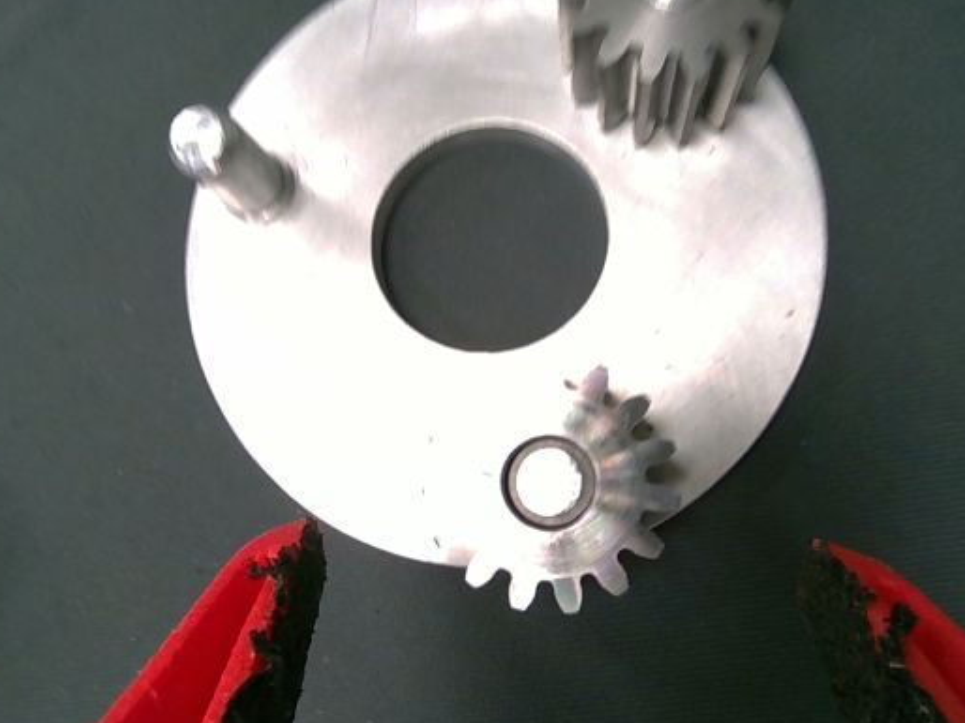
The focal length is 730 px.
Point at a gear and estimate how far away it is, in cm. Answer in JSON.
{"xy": [674, 4], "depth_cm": 12.9}
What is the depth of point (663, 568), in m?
0.147
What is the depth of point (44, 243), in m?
0.174
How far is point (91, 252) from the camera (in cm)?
17.2
